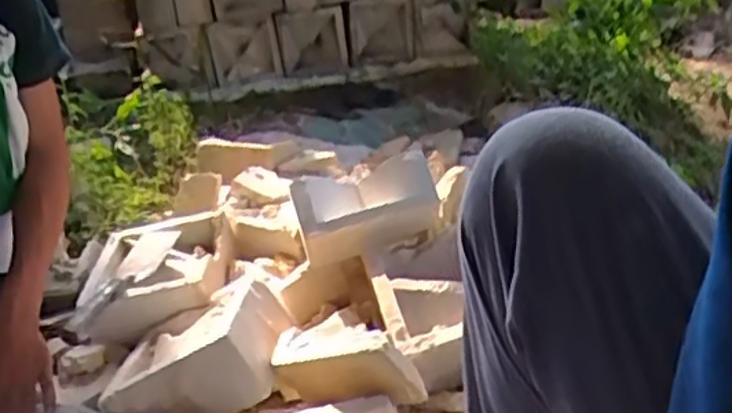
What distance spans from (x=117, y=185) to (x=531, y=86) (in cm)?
107.2

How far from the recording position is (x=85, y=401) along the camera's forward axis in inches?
39.61

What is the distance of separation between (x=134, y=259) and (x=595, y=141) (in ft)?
2.943

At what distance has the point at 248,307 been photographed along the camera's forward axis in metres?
1.040

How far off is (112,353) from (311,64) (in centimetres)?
188.4

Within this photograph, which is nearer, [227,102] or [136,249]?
[136,249]

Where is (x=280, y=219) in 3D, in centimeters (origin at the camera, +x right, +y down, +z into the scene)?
(-14.6, 2.2, 132.3)

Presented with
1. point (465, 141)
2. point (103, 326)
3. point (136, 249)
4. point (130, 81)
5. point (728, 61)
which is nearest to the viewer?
point (103, 326)

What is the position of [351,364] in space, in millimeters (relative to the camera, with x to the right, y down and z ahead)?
(-17, 182, 897)

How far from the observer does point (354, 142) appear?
6.988ft

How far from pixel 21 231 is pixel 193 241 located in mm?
261

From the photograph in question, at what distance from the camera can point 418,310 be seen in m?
1.001

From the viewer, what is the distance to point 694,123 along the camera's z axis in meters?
2.123

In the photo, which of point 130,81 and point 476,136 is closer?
point 476,136

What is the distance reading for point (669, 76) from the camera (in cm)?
211.4

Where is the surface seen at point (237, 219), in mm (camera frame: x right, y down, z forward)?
(-217, 22, 1311)

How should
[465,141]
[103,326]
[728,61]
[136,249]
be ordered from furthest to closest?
[728,61]
[465,141]
[136,249]
[103,326]

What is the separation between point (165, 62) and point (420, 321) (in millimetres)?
1751

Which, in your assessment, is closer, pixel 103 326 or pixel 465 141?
pixel 103 326

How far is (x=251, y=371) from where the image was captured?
951mm

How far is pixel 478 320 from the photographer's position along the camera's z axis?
1.829 feet

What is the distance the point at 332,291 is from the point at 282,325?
0.146 metres

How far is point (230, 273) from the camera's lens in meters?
1.242
